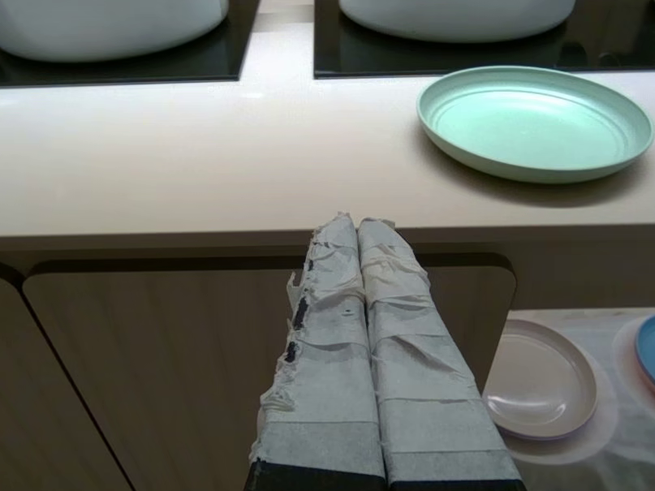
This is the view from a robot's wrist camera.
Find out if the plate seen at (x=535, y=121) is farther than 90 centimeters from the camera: No.
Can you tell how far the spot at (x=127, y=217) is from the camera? About 40.0 centimeters.
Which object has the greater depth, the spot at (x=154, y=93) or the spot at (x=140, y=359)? The spot at (x=154, y=93).
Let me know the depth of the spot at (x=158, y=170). About 45.2 centimeters.
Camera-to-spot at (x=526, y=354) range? About 79.1 centimeters.
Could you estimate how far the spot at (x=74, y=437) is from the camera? About 54.2 centimeters.
